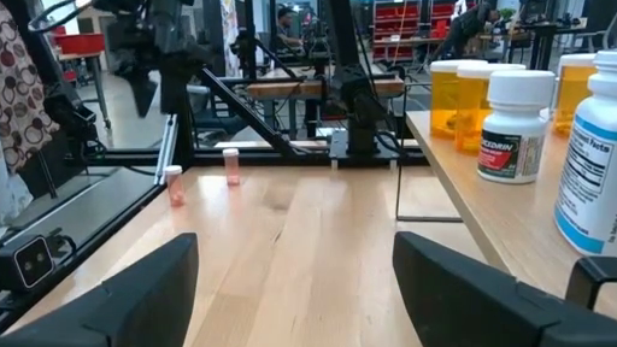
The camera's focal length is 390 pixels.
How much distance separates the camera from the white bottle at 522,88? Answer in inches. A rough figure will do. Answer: 9
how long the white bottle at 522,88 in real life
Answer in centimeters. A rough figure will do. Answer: 7
